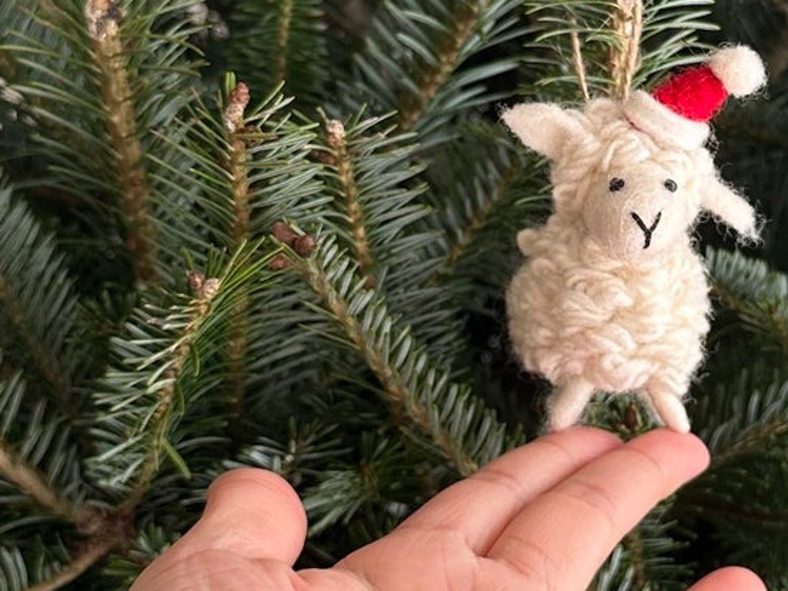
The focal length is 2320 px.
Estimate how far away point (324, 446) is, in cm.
48.4
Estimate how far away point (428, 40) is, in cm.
46.0
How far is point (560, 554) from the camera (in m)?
0.441
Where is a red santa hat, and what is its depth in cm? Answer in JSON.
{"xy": [695, 94], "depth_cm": 43.7}
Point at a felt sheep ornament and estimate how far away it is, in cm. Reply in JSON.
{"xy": [623, 240], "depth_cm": 42.4}
